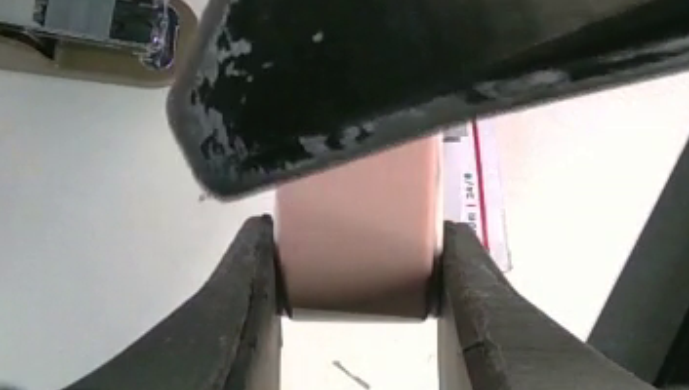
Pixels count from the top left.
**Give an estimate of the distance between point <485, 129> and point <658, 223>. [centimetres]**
approx. 7.0 centimetres

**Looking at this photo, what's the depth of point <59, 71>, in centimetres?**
approx. 22.7 centimetres

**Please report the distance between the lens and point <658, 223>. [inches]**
approx. 10.5 inches

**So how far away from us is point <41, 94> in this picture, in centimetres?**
approx. 23.3 centimetres

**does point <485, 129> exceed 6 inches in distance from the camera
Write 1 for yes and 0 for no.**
1

